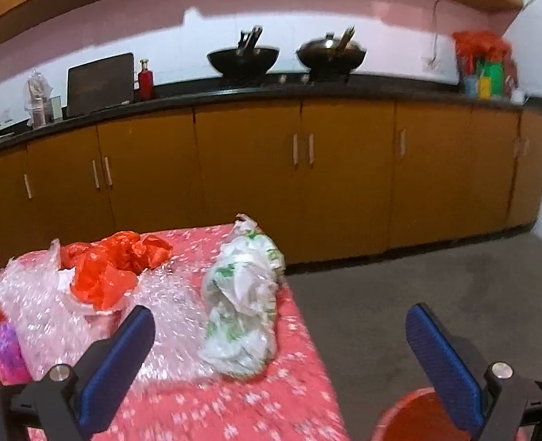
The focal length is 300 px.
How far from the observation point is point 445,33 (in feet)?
4.663

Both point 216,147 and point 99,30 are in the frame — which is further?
point 99,30

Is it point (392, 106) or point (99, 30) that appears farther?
point (99, 30)

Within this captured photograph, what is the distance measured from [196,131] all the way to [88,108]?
83.6 centimetres

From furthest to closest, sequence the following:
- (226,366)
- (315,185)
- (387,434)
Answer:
1. (315,185)
2. (387,434)
3. (226,366)

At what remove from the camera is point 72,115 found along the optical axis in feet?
4.322

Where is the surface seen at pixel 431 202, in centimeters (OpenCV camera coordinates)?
(71.4, -8.3, 121.4)

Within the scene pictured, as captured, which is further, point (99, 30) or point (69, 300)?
point (99, 30)

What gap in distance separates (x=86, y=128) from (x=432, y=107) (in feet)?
4.442

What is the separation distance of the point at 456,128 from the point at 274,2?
43.90 inches

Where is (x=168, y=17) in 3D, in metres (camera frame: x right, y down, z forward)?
(-0.555, -1.076, 1.282)

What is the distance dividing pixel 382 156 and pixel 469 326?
0.728 metres

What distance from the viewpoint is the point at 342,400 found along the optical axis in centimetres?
69.7

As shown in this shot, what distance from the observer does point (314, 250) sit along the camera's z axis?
1236 mm

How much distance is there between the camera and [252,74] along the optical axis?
3.877ft

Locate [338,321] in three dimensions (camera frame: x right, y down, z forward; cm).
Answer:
(23.2, 35.1, 99.9)

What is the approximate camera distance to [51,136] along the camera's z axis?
92.5cm

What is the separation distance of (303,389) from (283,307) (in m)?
0.123

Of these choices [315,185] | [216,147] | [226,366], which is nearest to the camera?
[226,366]

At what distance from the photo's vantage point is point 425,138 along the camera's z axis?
109.9cm

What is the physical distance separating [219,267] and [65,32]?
73.73 inches

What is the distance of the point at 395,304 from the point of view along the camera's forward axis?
103.6cm

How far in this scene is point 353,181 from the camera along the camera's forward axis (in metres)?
1.141
